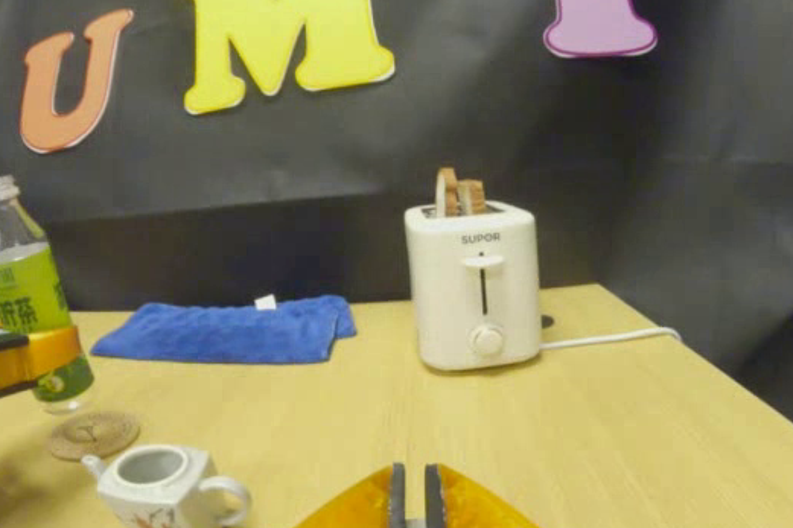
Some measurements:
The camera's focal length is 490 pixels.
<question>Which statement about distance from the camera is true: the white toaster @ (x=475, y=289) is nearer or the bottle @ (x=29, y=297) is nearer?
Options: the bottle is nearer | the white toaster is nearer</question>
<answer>the bottle is nearer</answer>
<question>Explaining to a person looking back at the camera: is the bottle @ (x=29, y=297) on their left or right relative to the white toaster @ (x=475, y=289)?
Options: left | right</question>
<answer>right</answer>
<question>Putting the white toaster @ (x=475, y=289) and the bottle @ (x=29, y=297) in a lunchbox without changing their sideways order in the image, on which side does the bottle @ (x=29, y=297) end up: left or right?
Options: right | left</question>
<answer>left</answer>
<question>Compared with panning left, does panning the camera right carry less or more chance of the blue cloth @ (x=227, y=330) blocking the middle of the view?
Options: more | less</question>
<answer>less</answer>
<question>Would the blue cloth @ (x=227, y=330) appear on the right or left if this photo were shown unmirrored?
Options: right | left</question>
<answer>left</answer>
